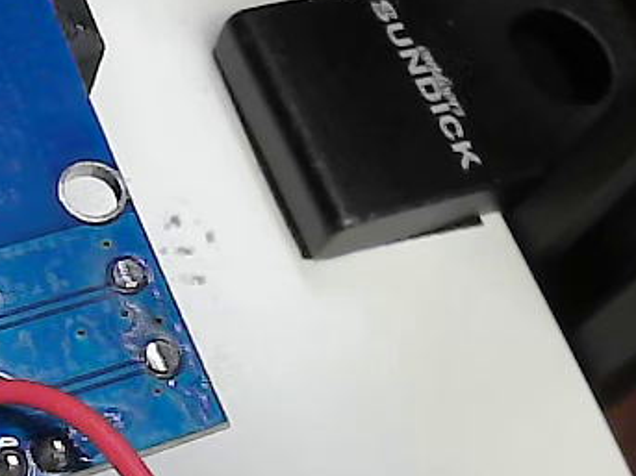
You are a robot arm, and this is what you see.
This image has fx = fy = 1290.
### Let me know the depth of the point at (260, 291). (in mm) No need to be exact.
230 millimetres

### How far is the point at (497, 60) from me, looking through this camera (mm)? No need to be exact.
259 millimetres

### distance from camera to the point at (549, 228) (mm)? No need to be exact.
249 millimetres

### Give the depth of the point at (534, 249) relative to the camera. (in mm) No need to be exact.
254 millimetres

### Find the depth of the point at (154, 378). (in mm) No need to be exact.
136 millimetres

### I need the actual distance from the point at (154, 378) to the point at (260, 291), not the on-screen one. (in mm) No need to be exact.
94 millimetres

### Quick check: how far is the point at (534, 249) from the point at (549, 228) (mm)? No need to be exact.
6 millimetres

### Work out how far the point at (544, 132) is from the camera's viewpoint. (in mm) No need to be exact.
253 millimetres

